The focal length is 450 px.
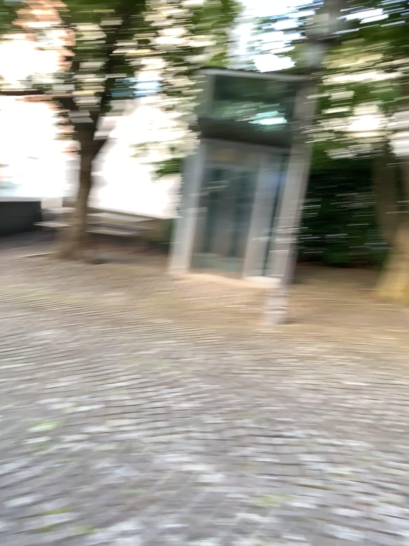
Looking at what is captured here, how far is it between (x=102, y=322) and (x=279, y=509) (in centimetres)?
311

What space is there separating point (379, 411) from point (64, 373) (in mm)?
2184

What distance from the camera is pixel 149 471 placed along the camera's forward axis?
211cm

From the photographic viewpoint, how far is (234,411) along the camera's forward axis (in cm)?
280

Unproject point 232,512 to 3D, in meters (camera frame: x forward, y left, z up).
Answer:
(1.88, -0.12, -1.02)

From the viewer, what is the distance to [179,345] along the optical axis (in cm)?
412

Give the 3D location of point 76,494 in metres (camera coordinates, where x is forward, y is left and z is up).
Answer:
(1.90, 0.54, -0.96)

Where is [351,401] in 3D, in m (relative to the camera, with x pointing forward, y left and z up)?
(3.12, -1.02, -0.92)

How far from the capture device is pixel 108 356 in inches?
145

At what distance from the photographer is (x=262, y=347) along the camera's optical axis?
4.22 meters

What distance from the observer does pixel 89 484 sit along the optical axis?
198cm

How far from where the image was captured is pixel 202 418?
2682 millimetres

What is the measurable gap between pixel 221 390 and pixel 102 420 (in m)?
0.90

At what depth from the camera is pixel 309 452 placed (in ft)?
7.81

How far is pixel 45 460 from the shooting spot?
7.00ft

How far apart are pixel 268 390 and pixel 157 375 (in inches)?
32.0

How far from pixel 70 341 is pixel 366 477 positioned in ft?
8.82
